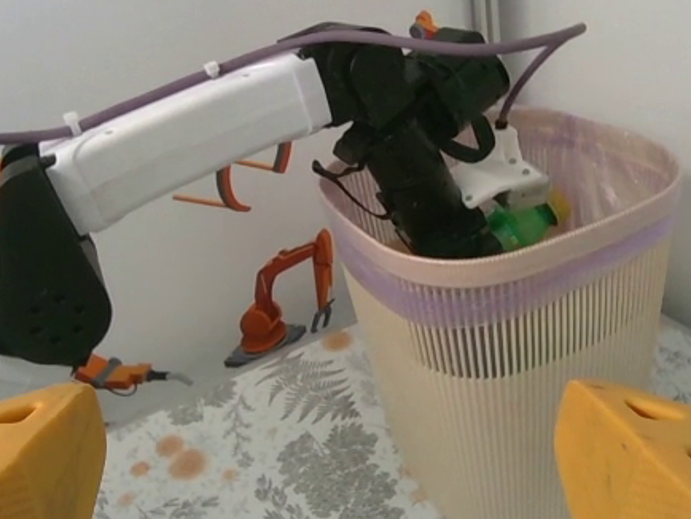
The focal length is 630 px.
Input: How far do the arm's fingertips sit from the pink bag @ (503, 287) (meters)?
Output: About 0.328 m
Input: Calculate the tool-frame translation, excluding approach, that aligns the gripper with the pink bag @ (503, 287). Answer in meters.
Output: 0.113 m right, 0.164 m down
